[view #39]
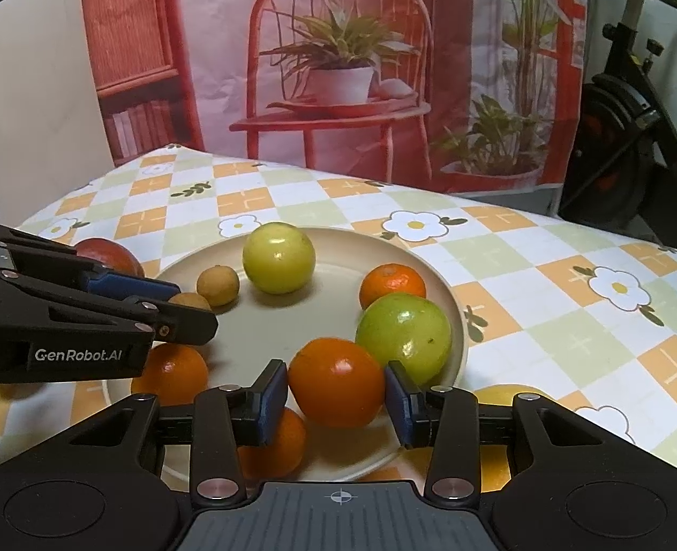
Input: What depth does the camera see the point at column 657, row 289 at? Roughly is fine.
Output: 0.25 m.
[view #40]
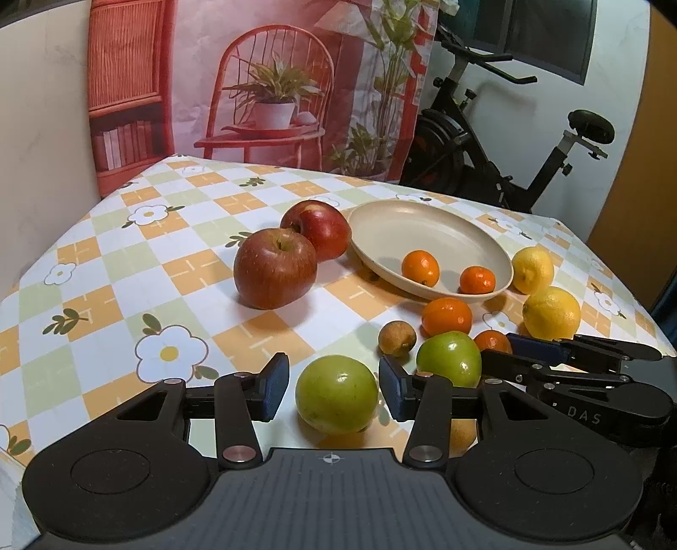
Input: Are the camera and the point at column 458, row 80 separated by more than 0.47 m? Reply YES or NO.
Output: YES.
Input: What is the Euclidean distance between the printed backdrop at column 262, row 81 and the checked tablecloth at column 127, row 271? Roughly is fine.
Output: 0.75 m.
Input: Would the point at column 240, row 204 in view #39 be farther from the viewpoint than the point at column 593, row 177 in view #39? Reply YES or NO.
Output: NO.
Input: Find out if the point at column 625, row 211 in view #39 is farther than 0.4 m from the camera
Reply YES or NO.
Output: YES.
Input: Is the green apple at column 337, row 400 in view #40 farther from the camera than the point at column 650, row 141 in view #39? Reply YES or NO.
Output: NO.
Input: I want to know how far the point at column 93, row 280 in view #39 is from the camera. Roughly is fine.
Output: 0.17 m.
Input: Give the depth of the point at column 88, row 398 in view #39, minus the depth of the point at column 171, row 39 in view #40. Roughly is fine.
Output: -0.31 m.
